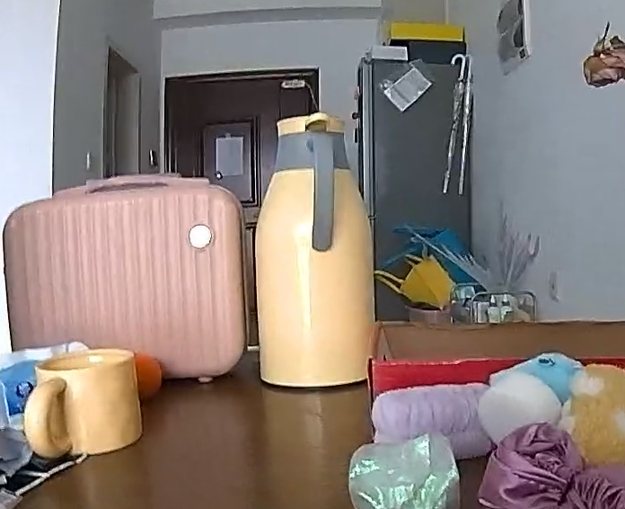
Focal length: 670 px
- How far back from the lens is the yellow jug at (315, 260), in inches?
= 29.1
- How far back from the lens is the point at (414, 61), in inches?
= 130.9
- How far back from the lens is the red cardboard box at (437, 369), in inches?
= 20.5
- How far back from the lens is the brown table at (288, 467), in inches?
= 19.4
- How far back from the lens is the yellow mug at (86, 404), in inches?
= 21.3
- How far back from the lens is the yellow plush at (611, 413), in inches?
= 14.9
